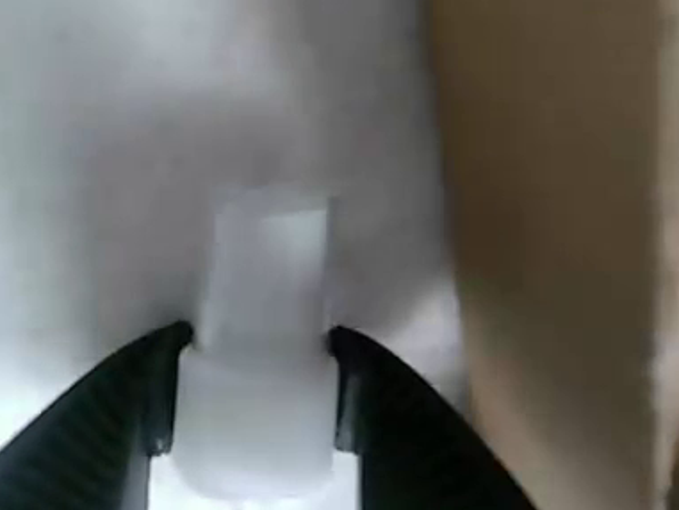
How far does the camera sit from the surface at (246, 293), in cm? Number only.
13.4

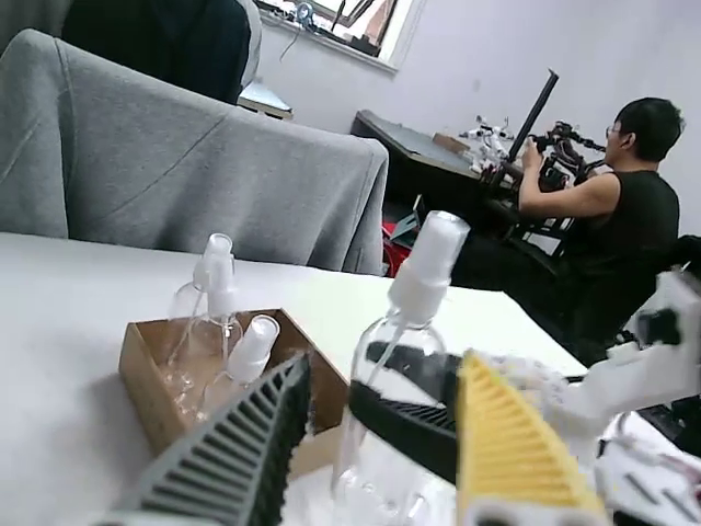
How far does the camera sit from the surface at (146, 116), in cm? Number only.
51.3

